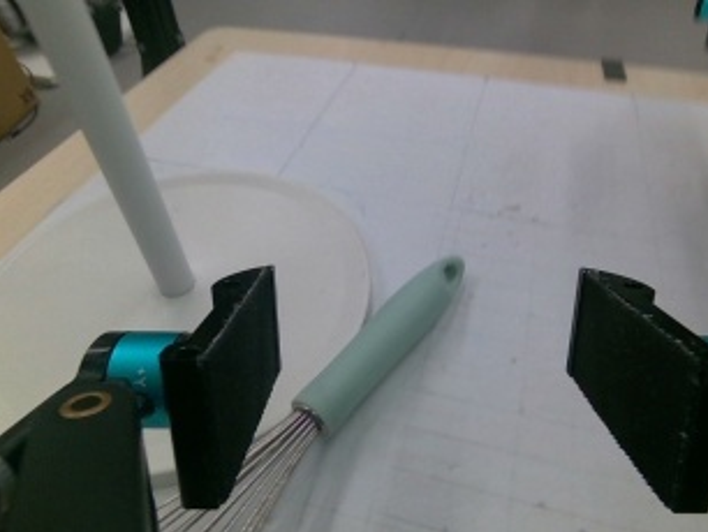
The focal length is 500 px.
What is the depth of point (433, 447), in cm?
21.9
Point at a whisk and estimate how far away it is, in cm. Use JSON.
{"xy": [218, 530], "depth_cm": 19.5}
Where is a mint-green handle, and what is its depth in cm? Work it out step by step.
Pixel: (396, 329)
Opposite edges: (366, 323), (403, 357)
Size in pixels = √((403 − 366)² + (357 − 323)²) = 50 px
Physical size ≈ 2.4 cm
Distance = focal length × physical size ÷ size in pixels = 500 × 2.4 ÷ 50 = 24.0 cm
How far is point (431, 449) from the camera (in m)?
0.22
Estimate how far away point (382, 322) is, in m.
0.24
